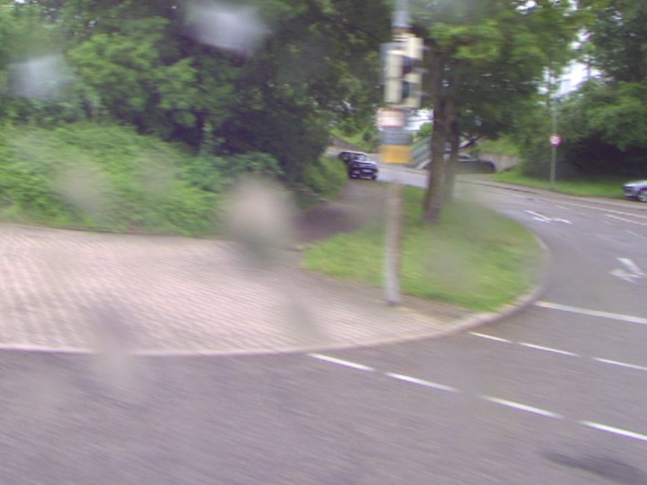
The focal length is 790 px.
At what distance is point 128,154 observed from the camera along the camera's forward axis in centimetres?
1444

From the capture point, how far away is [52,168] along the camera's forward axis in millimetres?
12324

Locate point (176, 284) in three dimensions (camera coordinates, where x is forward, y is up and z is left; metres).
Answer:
(8.92, -0.47, 1.67)

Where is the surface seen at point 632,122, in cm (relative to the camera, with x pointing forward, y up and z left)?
(4803, 661, -1680)

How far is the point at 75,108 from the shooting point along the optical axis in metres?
14.2

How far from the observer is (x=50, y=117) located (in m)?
13.9

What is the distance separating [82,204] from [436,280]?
541 centimetres

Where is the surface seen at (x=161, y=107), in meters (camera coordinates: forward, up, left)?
(16.13, 2.71, 3.38)

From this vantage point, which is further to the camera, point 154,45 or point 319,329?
point 154,45

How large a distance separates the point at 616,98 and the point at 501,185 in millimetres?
8466

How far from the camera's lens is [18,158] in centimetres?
1239

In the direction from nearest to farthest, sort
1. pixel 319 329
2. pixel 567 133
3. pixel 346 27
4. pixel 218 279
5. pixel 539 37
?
pixel 319 329 → pixel 218 279 → pixel 539 37 → pixel 346 27 → pixel 567 133

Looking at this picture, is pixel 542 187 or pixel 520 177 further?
pixel 520 177

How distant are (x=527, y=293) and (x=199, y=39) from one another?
10336 millimetres

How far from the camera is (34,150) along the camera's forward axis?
12.6 metres

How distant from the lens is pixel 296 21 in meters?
20.0

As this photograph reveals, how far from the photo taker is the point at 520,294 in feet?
39.4

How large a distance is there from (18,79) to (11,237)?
4.54 metres

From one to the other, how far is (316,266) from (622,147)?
40707 mm

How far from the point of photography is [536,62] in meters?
19.1

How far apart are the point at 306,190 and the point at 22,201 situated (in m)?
15.9

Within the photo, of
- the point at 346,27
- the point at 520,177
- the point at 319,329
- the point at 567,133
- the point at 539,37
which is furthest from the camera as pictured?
the point at 520,177

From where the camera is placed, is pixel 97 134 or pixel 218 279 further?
pixel 97 134
